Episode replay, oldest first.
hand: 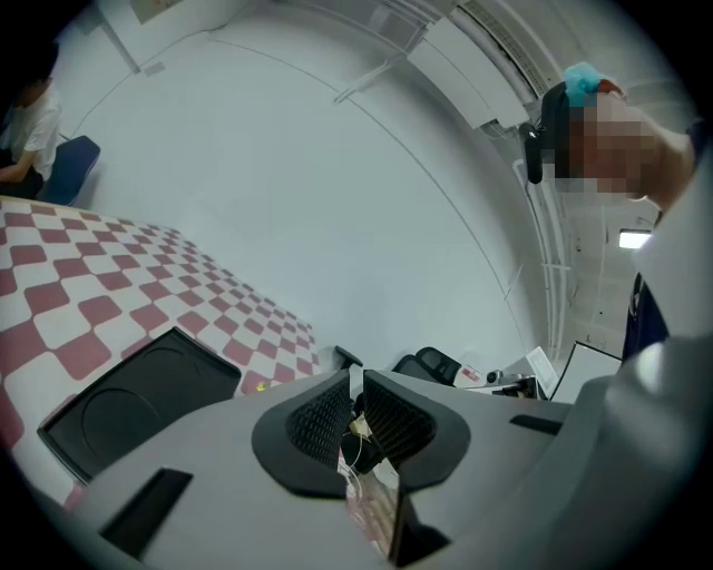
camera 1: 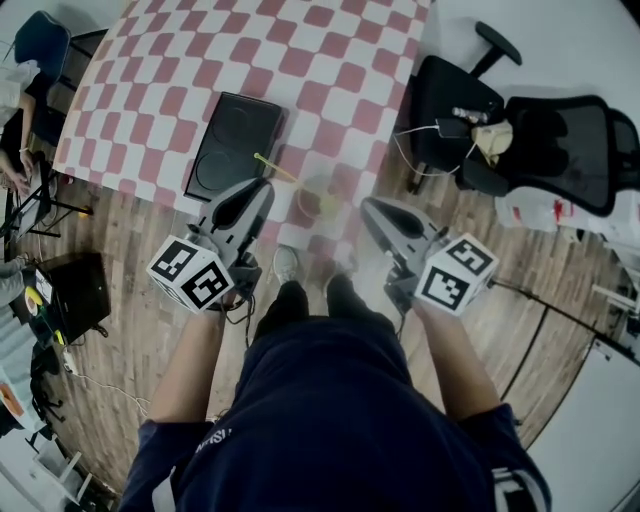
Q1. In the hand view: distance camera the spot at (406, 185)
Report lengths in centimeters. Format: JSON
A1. {"answer_cm": 103.9}

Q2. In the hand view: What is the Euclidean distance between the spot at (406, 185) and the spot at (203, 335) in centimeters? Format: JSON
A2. {"answer_cm": 130.8}

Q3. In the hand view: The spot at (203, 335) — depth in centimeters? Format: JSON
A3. {"answer_cm": 31.3}

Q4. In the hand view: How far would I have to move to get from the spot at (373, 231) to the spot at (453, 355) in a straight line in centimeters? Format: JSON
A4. {"answer_cm": 141.8}

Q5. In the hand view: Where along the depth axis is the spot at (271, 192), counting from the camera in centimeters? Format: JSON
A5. {"answer_cm": 80.1}

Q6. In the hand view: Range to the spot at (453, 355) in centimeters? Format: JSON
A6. {"answer_cm": 146.0}

